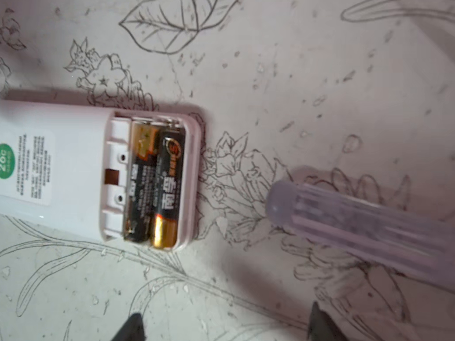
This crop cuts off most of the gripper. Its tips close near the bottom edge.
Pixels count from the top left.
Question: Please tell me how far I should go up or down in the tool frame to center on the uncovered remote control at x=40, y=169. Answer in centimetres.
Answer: Up 2.5 cm

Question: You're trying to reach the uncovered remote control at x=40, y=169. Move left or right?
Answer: Left

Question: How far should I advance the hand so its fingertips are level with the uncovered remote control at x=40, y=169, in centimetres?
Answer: 5.6 cm

